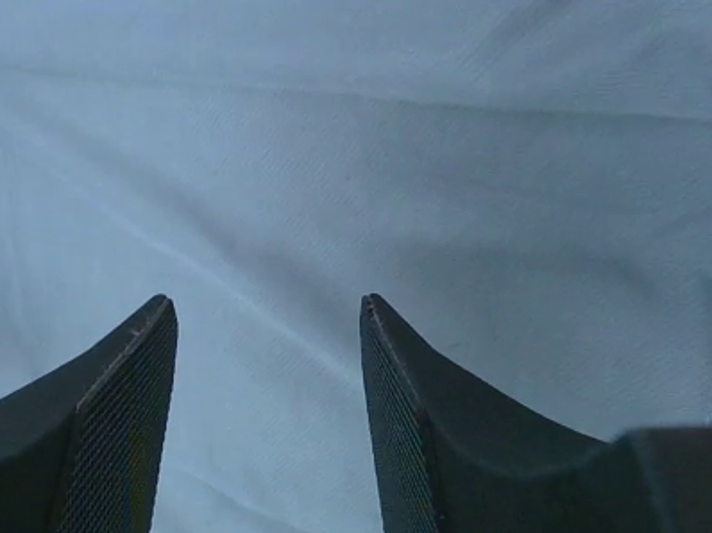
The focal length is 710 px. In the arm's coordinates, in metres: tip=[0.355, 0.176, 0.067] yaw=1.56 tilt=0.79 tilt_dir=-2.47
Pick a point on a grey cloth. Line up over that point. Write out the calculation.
Grey cloth: at (496, 56)
Spot straight below the gripper: (371, 242)
Error right in the picture ≈ 0.030 m
Error up in the picture ≈ 0.050 m
Picture right, in the arm's axes = (cos(yaw), sin(yaw)) = (cos(1.56), sin(1.56)) = (0.011, 1.000)
Picture up, in the arm's axes = (-sin(yaw), cos(yaw)) = (-1.000, 0.011)
Move = error right · picture right + error up · picture up = 0.030 · (0.011, 1.000) + 0.050 · (-1.000, 0.011) = (-0.050, 0.031) m
Goal = tip + move = (0.355, 0.176) + (-0.050, 0.031) = (0.305, 0.207) m
Distance to move = √((-0.050)² + 0.031²) = 0.059 m
Already lined up (within 0.02 m)? 0.059 ≥ 0.02, so no
